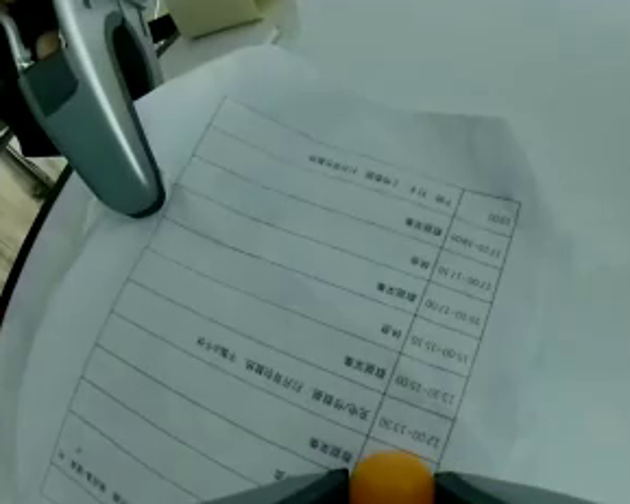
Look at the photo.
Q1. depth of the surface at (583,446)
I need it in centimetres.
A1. Close to 7.8 cm.

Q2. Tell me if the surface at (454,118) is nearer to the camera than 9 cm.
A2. no

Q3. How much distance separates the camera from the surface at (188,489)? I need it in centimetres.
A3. That's 11.1 cm.

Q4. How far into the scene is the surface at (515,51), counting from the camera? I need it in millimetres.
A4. I'd say 214 mm.

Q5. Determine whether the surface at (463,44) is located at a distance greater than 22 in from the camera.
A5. no

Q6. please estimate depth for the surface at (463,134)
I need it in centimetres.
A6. I'd say 17.3 cm.

